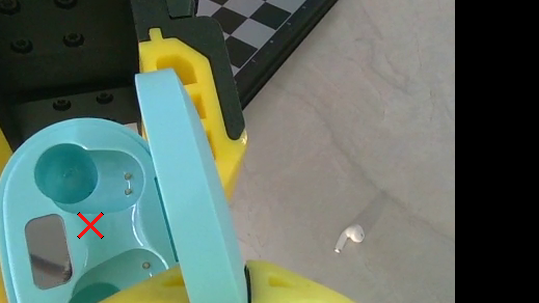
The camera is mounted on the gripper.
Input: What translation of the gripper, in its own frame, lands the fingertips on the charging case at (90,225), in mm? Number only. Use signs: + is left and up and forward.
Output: [+32, +11, +8]
